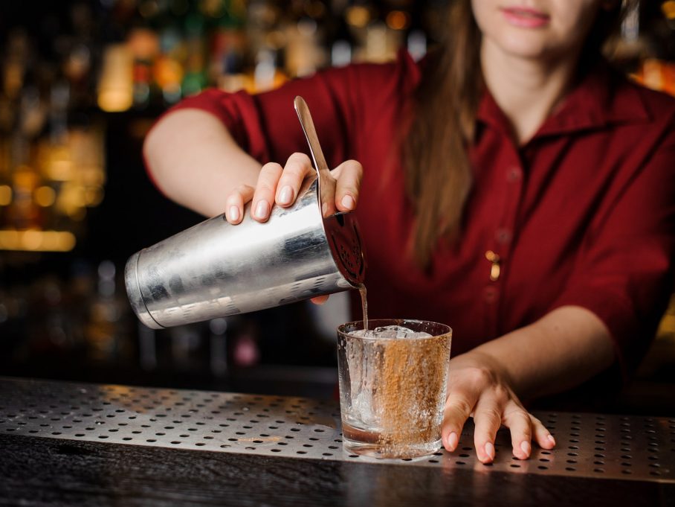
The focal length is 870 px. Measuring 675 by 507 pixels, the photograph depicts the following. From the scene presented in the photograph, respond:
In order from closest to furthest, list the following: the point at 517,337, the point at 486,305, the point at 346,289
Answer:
1. the point at 346,289
2. the point at 517,337
3. the point at 486,305

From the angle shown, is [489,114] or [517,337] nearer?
[517,337]

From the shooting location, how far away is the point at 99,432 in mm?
1124

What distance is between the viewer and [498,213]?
1.73 metres

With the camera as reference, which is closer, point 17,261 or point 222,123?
point 222,123

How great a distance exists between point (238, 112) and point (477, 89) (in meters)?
0.49

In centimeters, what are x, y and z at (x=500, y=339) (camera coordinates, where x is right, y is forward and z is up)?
(26, 136, -13)

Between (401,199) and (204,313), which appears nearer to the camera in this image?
(204,313)

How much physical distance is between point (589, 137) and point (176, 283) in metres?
1.00

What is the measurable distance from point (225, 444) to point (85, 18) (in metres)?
2.95

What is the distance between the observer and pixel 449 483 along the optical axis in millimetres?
954

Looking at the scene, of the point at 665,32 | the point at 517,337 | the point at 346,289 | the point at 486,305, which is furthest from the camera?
the point at 665,32

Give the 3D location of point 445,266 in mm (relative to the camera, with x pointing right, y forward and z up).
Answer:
(217, 1736, -25)

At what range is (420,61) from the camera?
6.09ft

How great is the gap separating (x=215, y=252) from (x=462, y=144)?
81 cm

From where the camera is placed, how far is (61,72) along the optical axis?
3.63m

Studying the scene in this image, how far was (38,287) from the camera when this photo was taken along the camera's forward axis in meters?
3.57

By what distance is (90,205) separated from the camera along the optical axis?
366cm

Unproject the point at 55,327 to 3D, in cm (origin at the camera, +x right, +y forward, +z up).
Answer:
(-112, 344, -29)

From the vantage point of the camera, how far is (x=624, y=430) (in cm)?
121

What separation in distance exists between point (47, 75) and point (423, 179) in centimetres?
245

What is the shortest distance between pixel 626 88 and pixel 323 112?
2.07 feet

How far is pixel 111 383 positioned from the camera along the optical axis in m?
3.03
